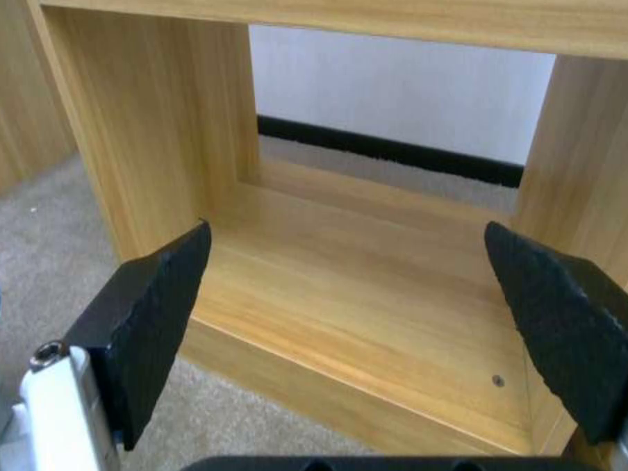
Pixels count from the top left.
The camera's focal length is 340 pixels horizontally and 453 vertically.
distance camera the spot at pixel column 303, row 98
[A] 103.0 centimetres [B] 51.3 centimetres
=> A
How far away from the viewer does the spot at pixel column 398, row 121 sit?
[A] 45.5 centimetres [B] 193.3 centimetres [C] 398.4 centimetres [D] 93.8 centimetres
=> D
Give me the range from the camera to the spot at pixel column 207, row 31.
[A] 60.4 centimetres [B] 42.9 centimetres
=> A
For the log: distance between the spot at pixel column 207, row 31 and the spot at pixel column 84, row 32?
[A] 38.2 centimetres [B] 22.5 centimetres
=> B
